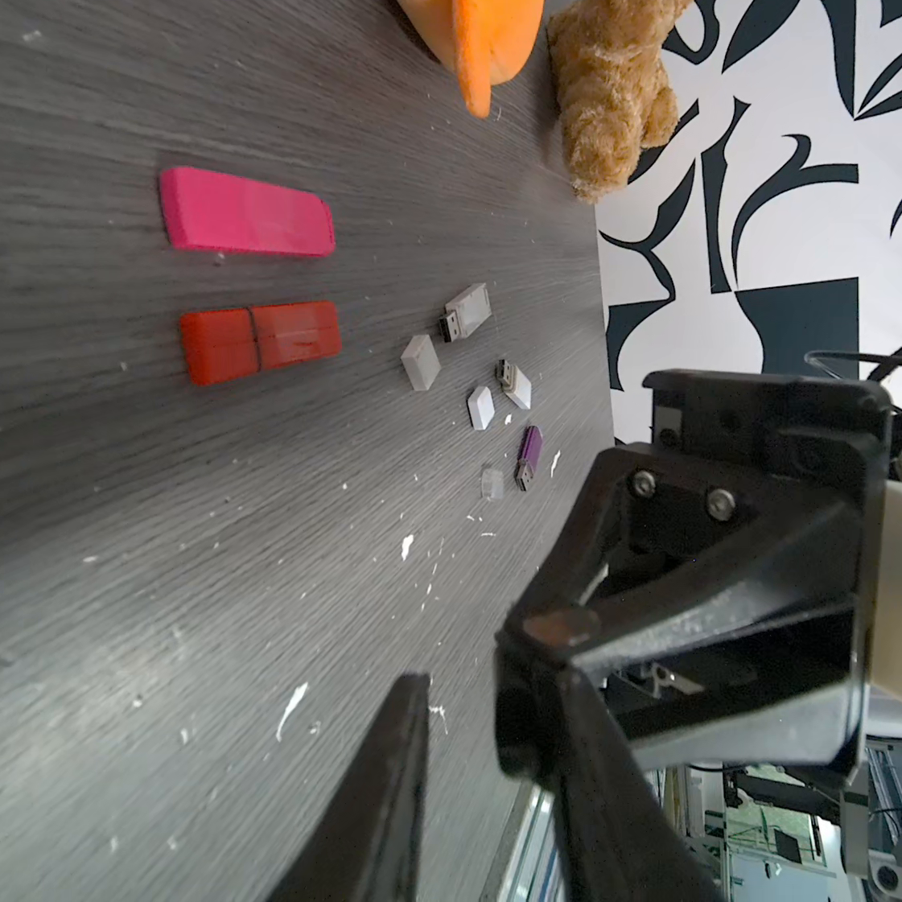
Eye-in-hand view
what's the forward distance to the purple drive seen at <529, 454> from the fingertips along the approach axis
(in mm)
255 millimeters
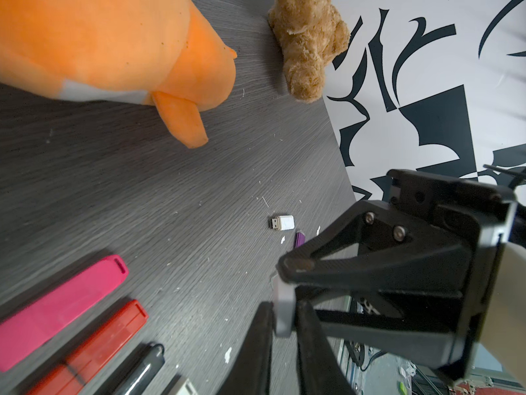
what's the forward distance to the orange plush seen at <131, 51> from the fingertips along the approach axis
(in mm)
56 millimeters
